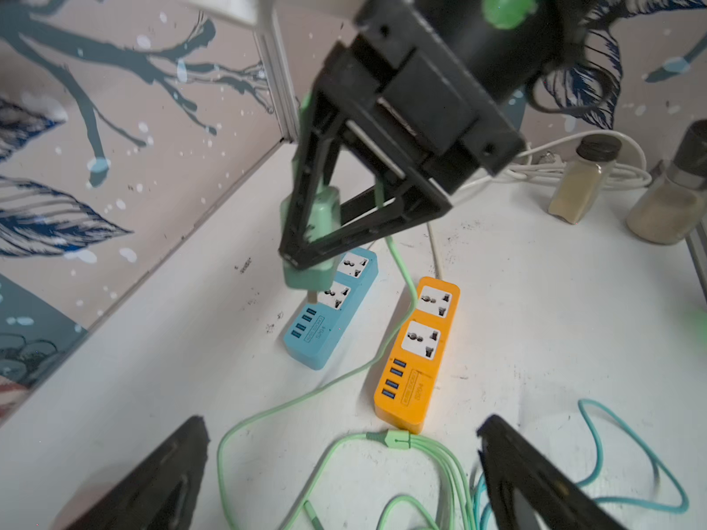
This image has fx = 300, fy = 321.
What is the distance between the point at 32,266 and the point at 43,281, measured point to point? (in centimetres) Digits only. 2.2
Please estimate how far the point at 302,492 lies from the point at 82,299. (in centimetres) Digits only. 41.4
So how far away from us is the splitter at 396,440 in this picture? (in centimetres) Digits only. 28.3
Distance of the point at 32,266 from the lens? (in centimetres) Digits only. 37.0
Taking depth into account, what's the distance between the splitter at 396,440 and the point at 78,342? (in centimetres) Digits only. 47.3
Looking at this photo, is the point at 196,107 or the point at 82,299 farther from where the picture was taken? point at 196,107
